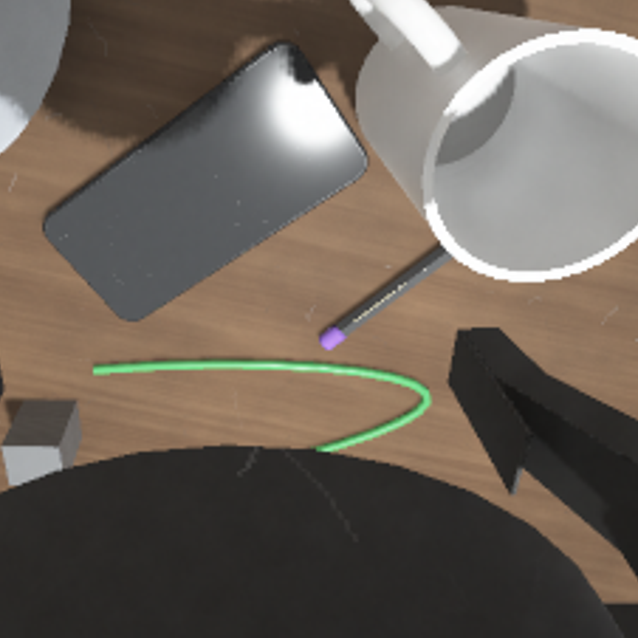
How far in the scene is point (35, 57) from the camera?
0.734 feet

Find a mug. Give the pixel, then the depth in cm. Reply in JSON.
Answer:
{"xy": [526, 136], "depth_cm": 26.0}

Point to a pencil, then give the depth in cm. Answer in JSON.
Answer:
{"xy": [385, 297], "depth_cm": 31.6}

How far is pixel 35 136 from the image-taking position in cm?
25.9

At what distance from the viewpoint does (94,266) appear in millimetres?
288

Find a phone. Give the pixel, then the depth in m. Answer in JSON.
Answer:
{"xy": [210, 184], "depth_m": 0.274}

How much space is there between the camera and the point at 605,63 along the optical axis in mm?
192

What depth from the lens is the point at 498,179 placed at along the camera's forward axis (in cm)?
25.7
